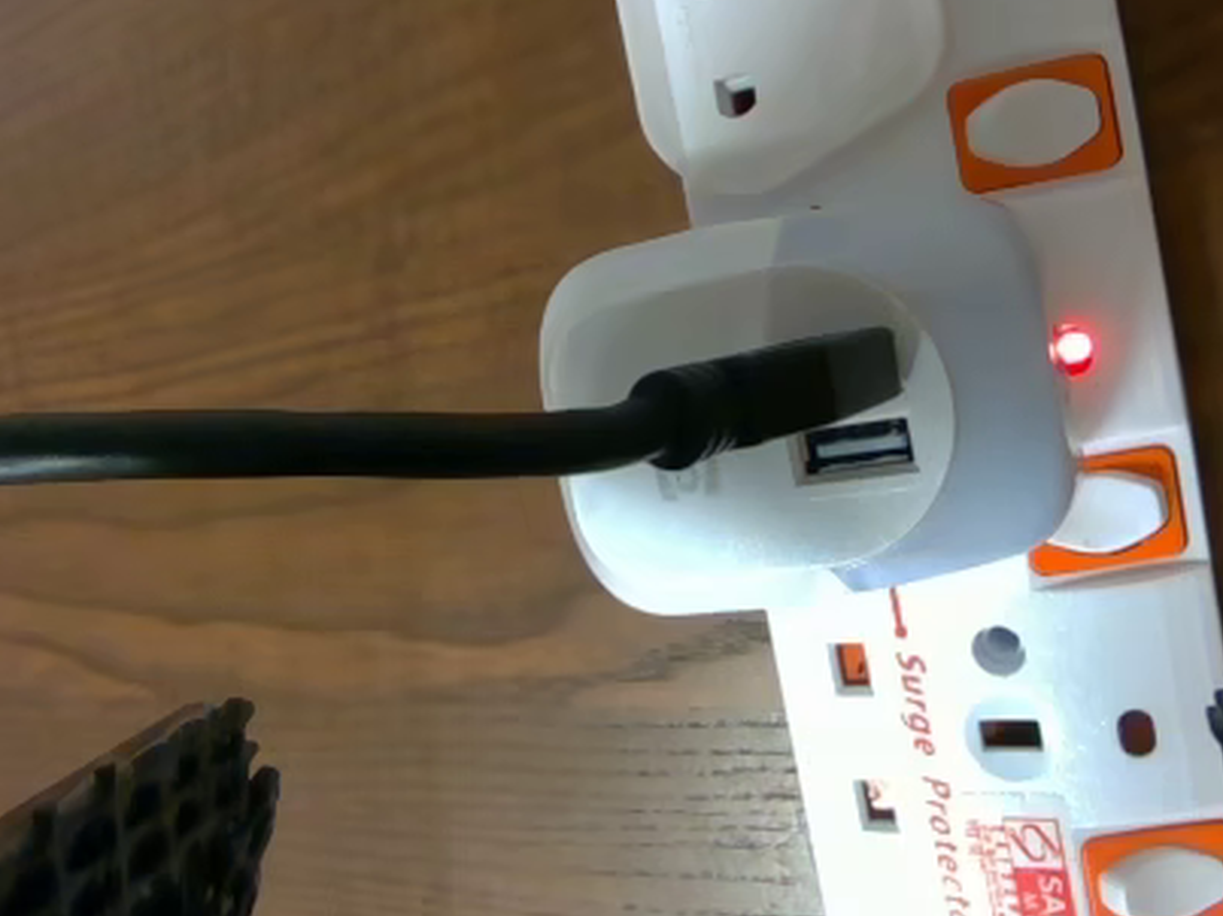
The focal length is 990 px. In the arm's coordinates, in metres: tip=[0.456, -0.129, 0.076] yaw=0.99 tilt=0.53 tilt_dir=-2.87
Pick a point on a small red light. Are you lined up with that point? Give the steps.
Small red light: at (1081, 353)
Going straight down, the gripper lands at: (864, 597)
Offset right in the image ≈ 0.029 m
Offset up in the image ≈ 0.037 m
Image right, in the arm's axes = (cos(yaw), sin(yaw)) = (cos(0.99), sin(0.99)) = (0.549, 0.836)
Image up, in the arm's axes = (-sin(yaw), cos(yaw)) = (-0.836, 0.549)
Move = offset right × image right + offset up × image up = 0.029 × (0.549, 0.836) + 0.037 × (-0.836, 0.549) = (-0.015, 0.045) m
Goal = tip + move = (0.456, -0.129) + (-0.015, 0.045) = (0.441, -0.084) m
Distance to move = √((-0.015)² + 0.045²) = 0.047 m
Lined up (within 0.02 m)? 0.047 ≥ 0.02, so no
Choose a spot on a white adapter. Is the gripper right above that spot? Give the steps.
White adapter: at (911, 492)
Going straight down, the gripper lands at: (864, 597)
Offset right in the image ≈ 0.015 m
Offset up in the image ≈ 0.023 m
Image right, in the arm's axes = (cos(yaw), sin(yaw)) = (cos(0.99), sin(0.99)) = (0.549, 0.836)
Image up, in the arm's axes = (-sin(yaw), cos(yaw)) = (-0.836, 0.549)
Move = offset right × image right + offset up × image up = 0.015 × (0.549, 0.836) + 0.023 × (-0.836, 0.549) = (-0.011, 0.025) m
Goal = tip + move = (0.456, -0.129) + (-0.011, 0.025) = (0.445, -0.104) m
Distance to move = √((-0.011)² + 0.025²) = 0.027 m
Lined up (within 0.02 m)? 0.027 ≥ 0.02, so no
